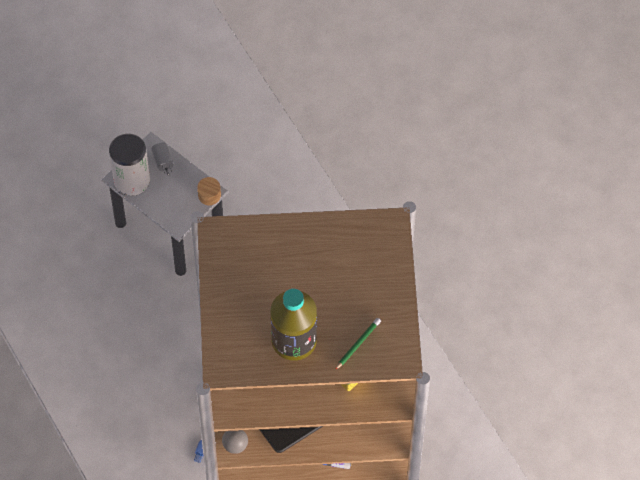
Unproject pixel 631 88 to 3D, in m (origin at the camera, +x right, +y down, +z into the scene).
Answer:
(0.740, -0.360, 5.651)

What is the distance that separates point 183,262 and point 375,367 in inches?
33.52

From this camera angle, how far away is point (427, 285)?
17.766ft

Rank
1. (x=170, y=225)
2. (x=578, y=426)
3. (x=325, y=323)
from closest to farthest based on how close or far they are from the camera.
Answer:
(x=325, y=323)
(x=170, y=225)
(x=578, y=426)

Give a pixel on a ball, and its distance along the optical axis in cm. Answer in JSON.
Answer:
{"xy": [235, 441], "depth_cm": 388.3}

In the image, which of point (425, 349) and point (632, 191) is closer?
point (425, 349)

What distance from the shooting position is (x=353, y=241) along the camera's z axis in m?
3.725

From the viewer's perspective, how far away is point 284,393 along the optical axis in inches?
149.09

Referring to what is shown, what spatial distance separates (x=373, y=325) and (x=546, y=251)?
73.21 inches

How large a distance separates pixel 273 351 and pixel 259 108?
3.451 feet

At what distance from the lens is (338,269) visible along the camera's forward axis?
3703 millimetres

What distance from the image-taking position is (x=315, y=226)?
3737mm

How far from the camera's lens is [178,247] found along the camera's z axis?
4.333 metres

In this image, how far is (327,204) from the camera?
4.506m

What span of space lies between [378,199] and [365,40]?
1.418 feet

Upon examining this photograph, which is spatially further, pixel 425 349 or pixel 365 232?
pixel 425 349

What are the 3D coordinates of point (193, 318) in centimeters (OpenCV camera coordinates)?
(-23.4, 14.5, 439.8)

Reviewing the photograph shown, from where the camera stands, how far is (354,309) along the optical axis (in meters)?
3.672

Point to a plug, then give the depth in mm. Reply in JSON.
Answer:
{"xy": [162, 157], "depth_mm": 4326}
